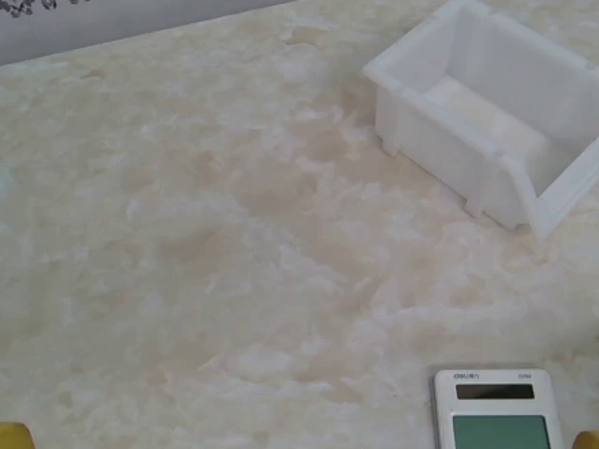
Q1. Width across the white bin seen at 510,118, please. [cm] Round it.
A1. 13 centimetres

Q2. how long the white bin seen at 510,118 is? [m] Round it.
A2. 0.19 metres

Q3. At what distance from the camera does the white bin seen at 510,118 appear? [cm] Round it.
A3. 48 centimetres

